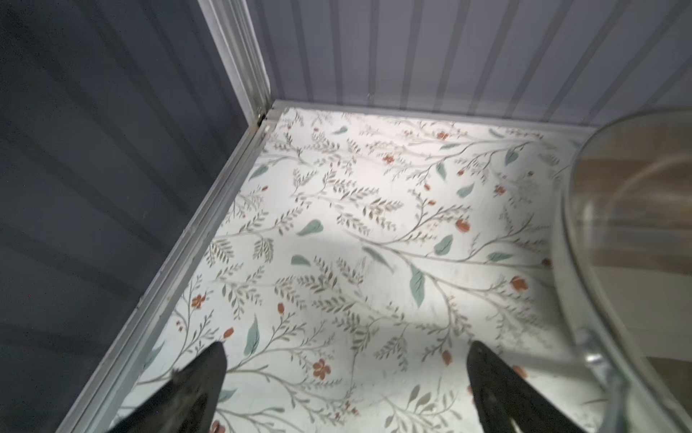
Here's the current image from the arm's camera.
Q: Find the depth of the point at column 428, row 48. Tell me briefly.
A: Roughly 34.9 centimetres.
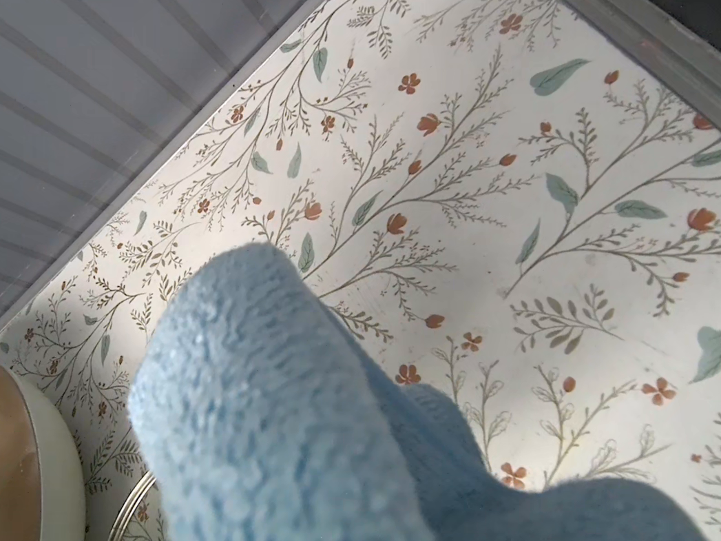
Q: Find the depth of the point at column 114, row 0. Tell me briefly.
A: Roughly 38.5 centimetres.
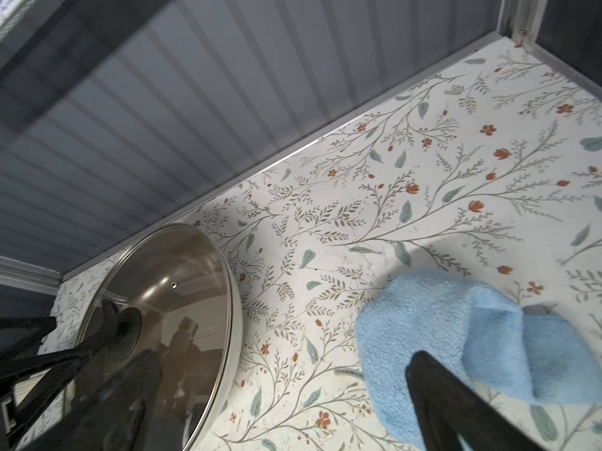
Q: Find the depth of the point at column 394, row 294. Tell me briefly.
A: Roughly 26.4 centimetres.
